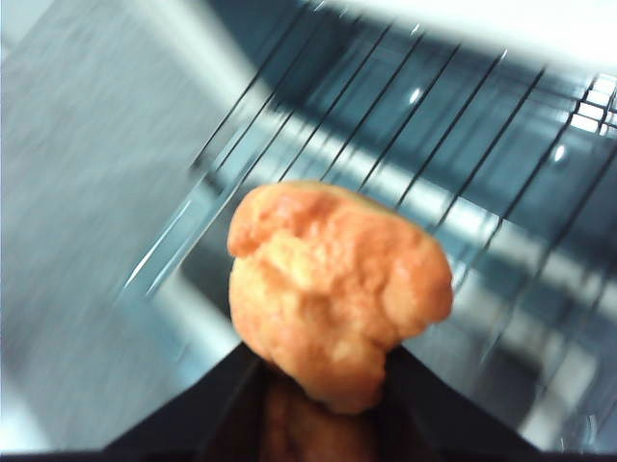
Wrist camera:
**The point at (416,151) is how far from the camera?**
29.2 cm

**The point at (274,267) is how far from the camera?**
9.0 cm

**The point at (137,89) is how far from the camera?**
47.0 cm

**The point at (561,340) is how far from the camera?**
23.6 cm

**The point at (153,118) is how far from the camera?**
44.1 cm

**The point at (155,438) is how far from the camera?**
6.9 cm

